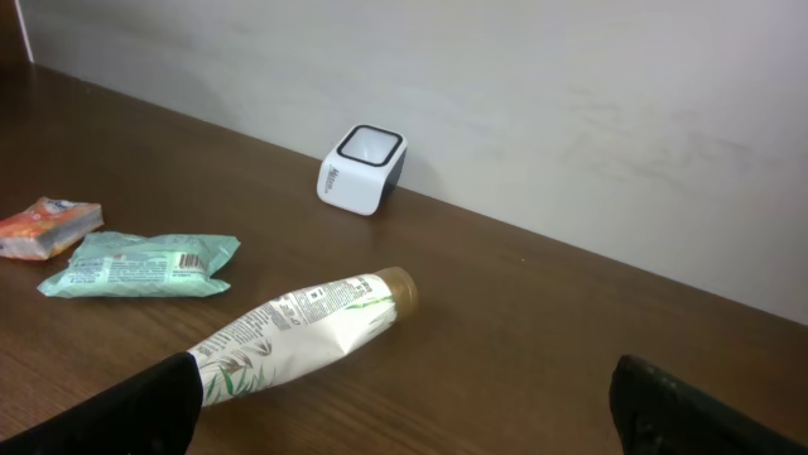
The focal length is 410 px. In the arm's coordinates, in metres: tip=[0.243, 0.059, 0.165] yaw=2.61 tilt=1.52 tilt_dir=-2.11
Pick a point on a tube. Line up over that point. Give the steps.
Tube: pixel (297, 331)
Where the gripper would land: below the image
Gap right in the image ~ -0.049 m
Gap up in the image ~ 0.156 m
Image right, in the arm's axes = (cos(yaw), sin(yaw)) = (cos(2.61), sin(2.61)) = (-0.862, 0.507)
Image up, in the arm's axes = (-sin(yaw), cos(yaw)) = (-0.507, -0.862)
Move = gap right * image right + gap up * image up = -0.049 * (-0.862, 0.507) + 0.156 * (-0.507, -0.862) = (-0.037, -0.159) m
Target = tip + move = (0.243, 0.059) + (-0.037, -0.159) = (0.206, -0.100) m
Length of the move = sqrt((-0.037)**2 + (-0.159)**2) = 0.163 m
Lined up to begin with (within 0.02 m)? 0.163 >= 0.02, so no
